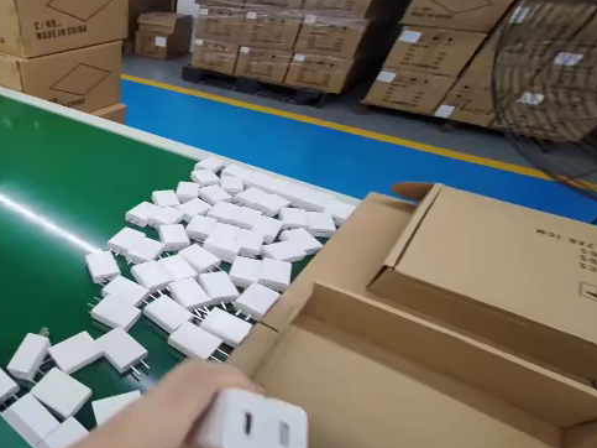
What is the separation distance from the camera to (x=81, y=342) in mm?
374

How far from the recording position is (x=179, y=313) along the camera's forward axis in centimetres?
44.6

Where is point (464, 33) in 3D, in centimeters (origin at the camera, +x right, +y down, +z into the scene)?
(70.3, -118.9, 229.7)

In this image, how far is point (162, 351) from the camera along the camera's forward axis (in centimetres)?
42.7

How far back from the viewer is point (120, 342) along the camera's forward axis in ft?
1.279

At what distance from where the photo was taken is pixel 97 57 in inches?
40.09

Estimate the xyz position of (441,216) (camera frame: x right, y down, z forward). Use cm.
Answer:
(16.4, -1.5, 64.5)

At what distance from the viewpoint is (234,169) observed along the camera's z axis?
0.726m

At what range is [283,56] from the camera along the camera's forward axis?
2.509m

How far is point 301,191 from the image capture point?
2.341ft

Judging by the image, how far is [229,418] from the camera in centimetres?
20.6

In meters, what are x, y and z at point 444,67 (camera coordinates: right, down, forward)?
(0.663, -1.055, 2.443)
